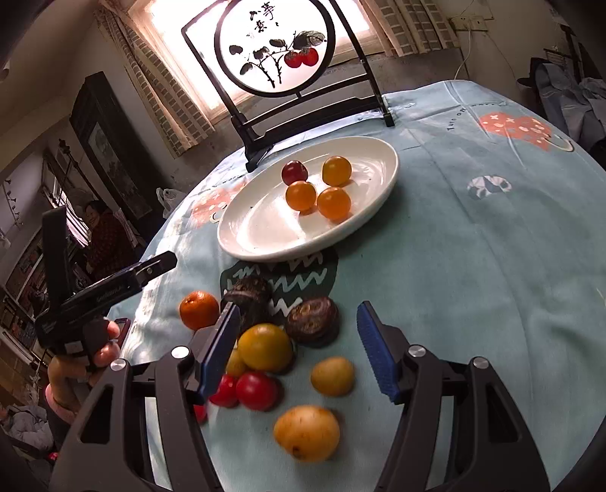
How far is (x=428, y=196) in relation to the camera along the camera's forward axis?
8.49 inches

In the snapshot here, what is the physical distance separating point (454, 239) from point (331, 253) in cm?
11.9

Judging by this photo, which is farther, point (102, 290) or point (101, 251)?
point (101, 251)

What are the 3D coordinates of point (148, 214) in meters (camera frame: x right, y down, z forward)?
(-1.194, -0.260, 1.537)

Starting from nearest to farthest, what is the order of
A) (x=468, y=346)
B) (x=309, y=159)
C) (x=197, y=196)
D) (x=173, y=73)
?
(x=468, y=346) < (x=309, y=159) < (x=197, y=196) < (x=173, y=73)

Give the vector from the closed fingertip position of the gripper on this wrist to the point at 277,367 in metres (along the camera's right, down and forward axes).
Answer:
(-0.018, 0.050, 0.021)

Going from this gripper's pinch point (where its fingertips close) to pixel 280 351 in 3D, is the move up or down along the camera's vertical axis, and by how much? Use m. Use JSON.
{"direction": "down", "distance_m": 0.037}

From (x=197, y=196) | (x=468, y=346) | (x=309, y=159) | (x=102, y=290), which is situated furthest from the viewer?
(x=197, y=196)

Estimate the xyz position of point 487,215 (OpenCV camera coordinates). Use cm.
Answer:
(16.6, -2.8, 15.7)

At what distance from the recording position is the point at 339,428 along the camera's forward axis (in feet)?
0.338

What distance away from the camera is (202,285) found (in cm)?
29.6

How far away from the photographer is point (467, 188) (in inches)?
7.22

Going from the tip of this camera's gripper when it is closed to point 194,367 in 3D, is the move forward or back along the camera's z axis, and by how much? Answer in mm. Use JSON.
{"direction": "back", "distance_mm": 60}

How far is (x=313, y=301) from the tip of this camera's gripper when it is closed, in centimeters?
4.8

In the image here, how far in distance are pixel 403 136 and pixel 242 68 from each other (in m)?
0.420

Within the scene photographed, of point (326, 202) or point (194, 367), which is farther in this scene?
point (326, 202)

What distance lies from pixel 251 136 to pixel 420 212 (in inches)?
19.83

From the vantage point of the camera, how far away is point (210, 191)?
1.786 ft

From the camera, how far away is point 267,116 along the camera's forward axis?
504mm

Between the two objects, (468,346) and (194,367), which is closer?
(194,367)

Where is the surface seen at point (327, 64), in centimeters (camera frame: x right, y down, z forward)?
(5.6, -37.9, 37.3)

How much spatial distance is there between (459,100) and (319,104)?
811 mm

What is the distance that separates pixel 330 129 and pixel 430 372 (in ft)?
1.843

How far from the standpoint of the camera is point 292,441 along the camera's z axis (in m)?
0.093

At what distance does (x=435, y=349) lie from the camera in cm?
12.0

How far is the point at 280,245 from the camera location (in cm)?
26.4

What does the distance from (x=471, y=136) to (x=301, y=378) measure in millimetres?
355
